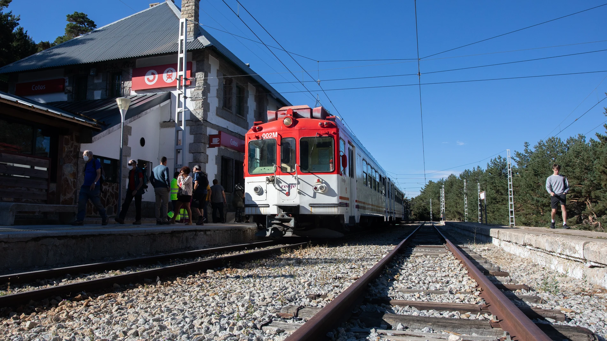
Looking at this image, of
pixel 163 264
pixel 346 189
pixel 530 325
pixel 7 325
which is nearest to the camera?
pixel 530 325

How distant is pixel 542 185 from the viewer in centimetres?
3978

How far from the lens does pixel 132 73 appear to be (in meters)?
17.4

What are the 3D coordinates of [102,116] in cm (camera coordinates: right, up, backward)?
(-716, 191, -1438)

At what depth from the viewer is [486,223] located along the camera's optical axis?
821 inches

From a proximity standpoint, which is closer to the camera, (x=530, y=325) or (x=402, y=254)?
(x=530, y=325)

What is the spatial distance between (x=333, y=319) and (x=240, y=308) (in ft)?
3.17

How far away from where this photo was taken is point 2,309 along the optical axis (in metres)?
3.44

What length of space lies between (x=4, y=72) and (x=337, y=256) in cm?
1886

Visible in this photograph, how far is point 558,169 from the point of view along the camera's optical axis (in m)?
9.80

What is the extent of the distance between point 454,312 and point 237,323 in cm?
179

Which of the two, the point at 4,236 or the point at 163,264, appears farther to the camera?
the point at 163,264

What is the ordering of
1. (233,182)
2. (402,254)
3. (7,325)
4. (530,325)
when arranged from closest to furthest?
(530,325)
(7,325)
(402,254)
(233,182)

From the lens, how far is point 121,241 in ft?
24.4

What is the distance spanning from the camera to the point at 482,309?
3441mm

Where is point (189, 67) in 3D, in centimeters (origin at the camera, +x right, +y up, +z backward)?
(-470, 424, -1661)

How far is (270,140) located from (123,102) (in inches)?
163

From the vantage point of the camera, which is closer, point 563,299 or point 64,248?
point 563,299

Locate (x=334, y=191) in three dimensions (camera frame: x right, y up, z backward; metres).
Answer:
(0.71, -0.48, -9.40)

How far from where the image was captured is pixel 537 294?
422 centimetres

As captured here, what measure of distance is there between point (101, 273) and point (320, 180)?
5.23 m

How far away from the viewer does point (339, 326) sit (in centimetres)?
308

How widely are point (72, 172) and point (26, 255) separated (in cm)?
572
